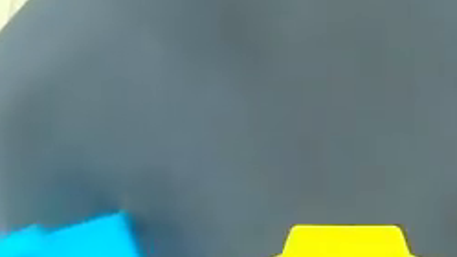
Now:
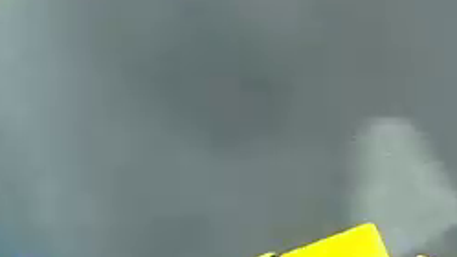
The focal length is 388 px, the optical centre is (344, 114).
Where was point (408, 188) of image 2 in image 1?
out of view
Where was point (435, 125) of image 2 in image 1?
out of view
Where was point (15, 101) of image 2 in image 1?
[168, 42]
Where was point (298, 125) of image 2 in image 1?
out of view
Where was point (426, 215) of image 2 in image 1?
out of view
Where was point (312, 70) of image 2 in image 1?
out of view
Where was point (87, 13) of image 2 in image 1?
out of view
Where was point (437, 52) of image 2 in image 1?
out of view
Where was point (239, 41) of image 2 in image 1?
out of view
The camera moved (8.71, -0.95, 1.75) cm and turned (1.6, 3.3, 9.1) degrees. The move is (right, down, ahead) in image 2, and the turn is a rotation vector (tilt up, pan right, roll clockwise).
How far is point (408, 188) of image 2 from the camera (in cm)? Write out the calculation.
In image 1: out of view, so can't triangulate
Depth ≈ 16.2 cm
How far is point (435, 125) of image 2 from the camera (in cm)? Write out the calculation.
In image 1: out of view, so can't triangulate
Depth ≈ 16.1 cm
